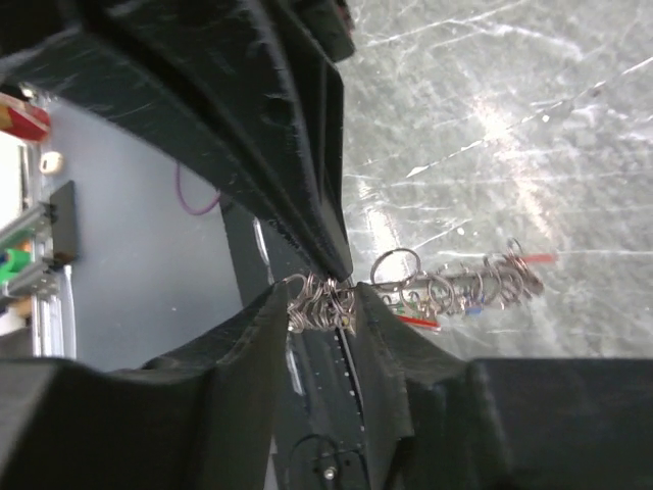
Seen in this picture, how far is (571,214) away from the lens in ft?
1.248

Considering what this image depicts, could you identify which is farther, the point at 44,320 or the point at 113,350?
the point at 44,320

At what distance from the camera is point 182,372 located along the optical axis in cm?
6.9

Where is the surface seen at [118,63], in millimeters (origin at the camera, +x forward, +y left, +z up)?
(79, 43, 36)

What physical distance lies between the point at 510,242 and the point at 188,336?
16.96 inches

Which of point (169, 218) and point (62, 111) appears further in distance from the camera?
point (62, 111)

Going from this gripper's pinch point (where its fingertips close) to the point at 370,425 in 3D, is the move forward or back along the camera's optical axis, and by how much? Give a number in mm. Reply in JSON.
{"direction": "back", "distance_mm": 43}

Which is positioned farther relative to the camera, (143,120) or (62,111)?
(62,111)

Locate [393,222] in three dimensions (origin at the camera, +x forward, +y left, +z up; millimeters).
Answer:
(459, -68, 24)

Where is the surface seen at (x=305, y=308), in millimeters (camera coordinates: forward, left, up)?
(163, 12, -27)

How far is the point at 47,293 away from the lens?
730 millimetres

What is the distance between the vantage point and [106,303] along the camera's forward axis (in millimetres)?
646

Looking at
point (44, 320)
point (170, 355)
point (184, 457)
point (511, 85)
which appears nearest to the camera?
point (184, 457)

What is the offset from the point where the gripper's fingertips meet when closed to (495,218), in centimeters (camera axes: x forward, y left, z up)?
(26.1, -17.1, 4.3)

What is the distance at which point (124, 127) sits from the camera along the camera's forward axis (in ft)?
0.319

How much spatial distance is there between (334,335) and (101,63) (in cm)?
41.2

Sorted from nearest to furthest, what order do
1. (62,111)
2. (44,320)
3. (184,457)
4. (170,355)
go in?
1. (184,457)
2. (170,355)
3. (44,320)
4. (62,111)

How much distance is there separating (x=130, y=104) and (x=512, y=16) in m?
0.485

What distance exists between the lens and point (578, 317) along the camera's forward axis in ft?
1.186

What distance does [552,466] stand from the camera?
0.094 feet

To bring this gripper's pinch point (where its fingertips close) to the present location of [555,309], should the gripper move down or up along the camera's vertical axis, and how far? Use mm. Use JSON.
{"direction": "down", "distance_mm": 44}

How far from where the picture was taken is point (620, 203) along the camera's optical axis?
0.364 m

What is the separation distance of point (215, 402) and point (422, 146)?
43.4 centimetres

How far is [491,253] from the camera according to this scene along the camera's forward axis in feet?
1.331

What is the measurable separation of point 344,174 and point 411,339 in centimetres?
42.2

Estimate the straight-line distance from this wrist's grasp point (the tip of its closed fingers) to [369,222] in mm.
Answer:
330

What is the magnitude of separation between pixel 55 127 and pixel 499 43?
857 mm
